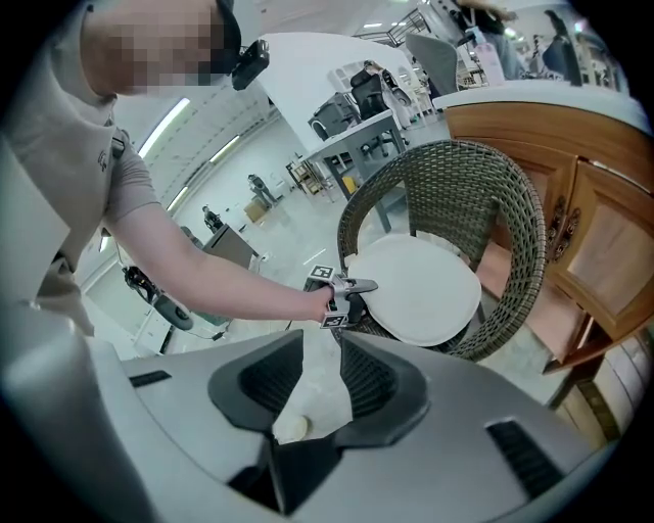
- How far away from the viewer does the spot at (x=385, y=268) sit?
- 47.4cm
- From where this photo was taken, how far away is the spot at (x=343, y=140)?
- 77.7cm
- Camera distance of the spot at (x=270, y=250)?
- 237.5cm
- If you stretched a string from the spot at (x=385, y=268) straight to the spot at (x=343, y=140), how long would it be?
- 79.0cm
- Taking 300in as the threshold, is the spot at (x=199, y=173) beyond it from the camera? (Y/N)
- N
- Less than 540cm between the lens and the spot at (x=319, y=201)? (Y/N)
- Y
